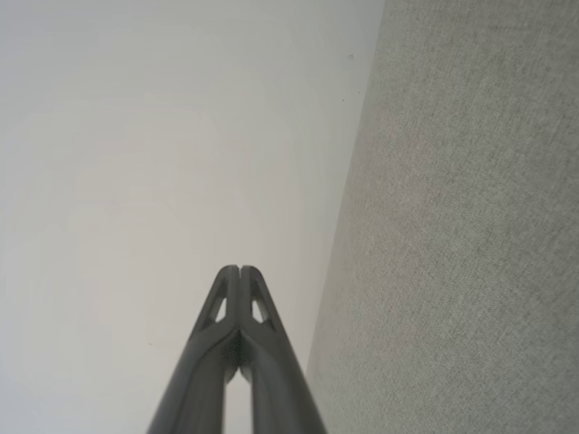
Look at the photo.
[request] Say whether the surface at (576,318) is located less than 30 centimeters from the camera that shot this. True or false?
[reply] true
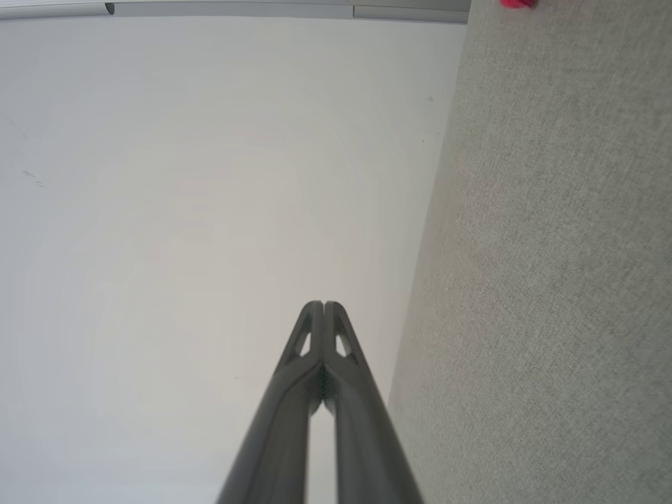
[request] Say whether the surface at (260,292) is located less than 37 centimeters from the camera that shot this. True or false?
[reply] false
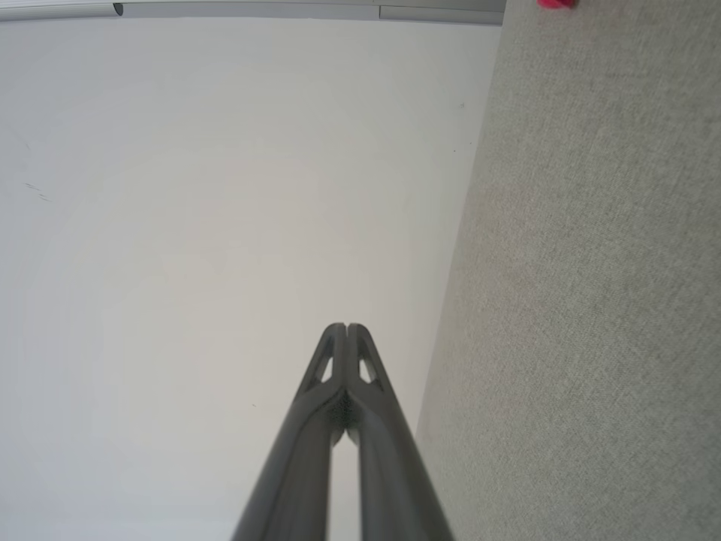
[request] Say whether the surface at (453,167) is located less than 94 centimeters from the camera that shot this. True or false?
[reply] true
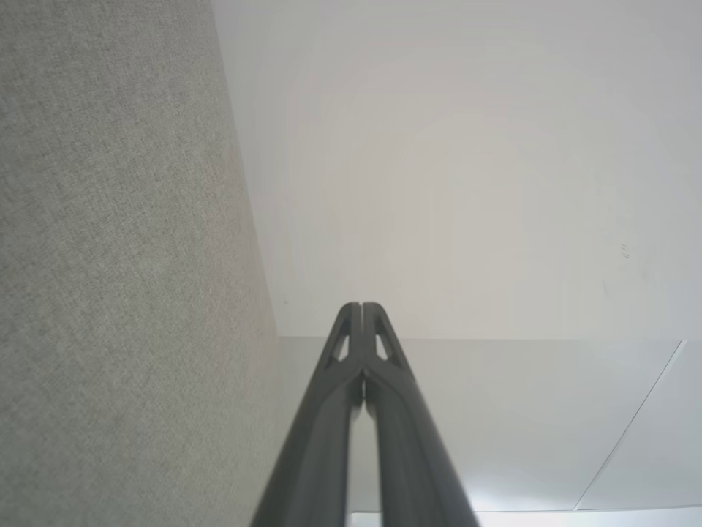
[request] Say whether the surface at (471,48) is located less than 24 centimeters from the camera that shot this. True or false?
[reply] false
